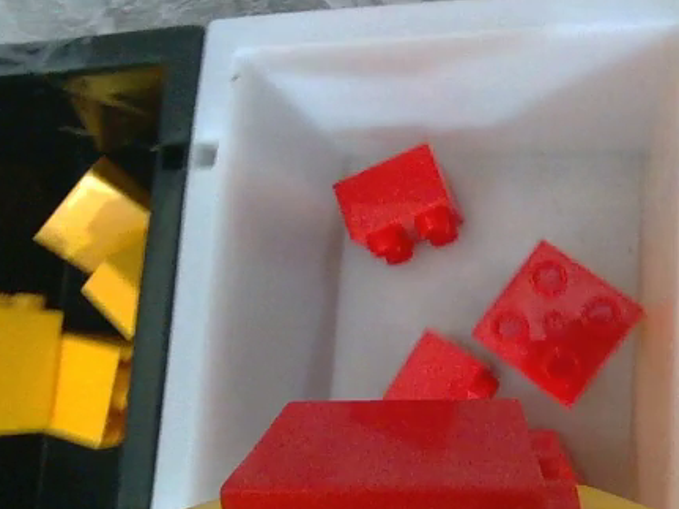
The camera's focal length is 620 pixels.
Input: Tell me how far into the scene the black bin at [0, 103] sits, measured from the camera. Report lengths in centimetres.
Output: about 20.4cm
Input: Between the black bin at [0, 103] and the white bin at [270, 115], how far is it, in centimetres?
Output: about 9.6cm
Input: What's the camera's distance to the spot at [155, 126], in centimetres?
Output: about 21.4cm
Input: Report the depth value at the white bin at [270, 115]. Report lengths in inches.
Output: about 6.5in
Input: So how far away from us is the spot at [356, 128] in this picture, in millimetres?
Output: about 188mm
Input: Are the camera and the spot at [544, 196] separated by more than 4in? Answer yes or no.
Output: yes
